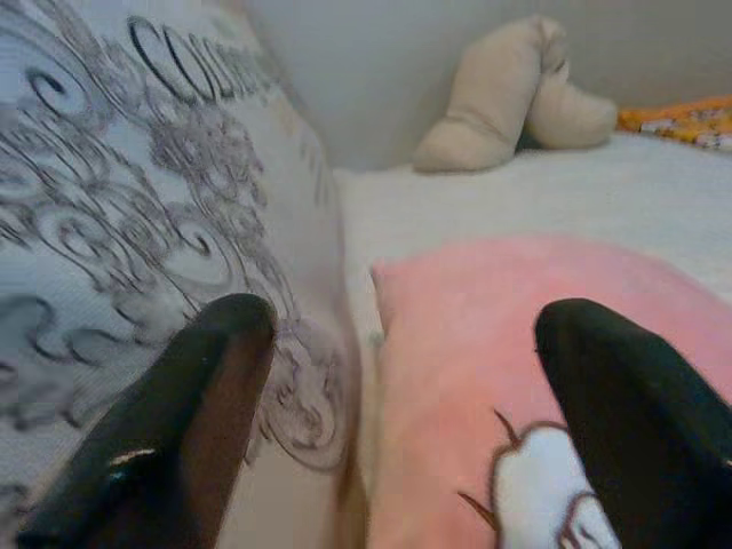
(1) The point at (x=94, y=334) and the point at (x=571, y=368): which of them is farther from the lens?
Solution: the point at (x=94, y=334)
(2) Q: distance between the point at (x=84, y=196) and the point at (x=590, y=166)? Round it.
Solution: around 37in
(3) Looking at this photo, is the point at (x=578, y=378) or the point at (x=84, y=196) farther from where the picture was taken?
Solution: the point at (x=84, y=196)
